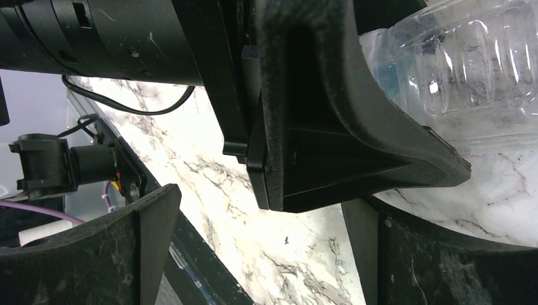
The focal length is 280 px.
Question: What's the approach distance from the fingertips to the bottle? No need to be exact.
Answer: around 52 mm

